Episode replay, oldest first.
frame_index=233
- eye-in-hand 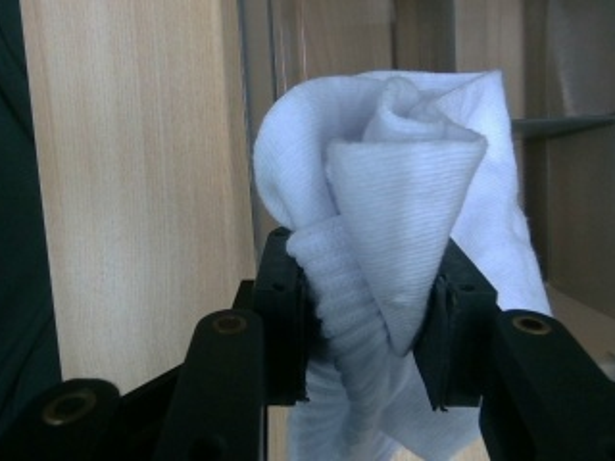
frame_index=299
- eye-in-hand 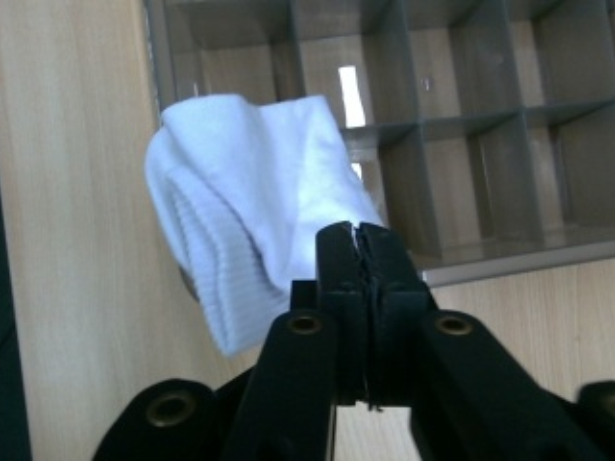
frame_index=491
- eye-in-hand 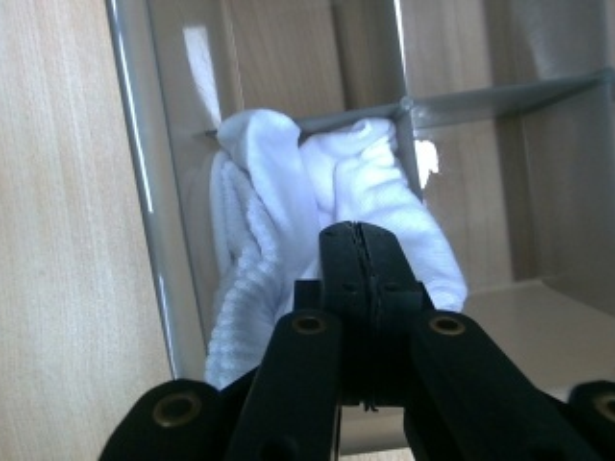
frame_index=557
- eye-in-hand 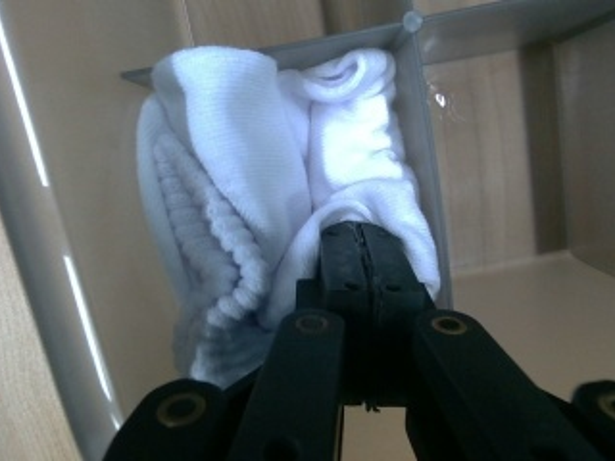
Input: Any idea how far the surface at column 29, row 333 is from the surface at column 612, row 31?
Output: 19.9 cm.
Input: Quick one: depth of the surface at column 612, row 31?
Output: 10.5 cm.
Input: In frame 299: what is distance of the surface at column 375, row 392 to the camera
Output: 8.0 cm.
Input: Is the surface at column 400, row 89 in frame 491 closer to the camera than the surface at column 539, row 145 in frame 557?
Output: No.
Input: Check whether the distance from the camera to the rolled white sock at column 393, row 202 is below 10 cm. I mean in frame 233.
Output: Yes.
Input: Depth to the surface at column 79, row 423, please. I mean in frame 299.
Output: 24.9 cm.
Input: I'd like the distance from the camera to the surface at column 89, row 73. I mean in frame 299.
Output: 25.7 cm.
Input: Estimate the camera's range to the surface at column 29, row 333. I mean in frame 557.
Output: 14.6 cm.
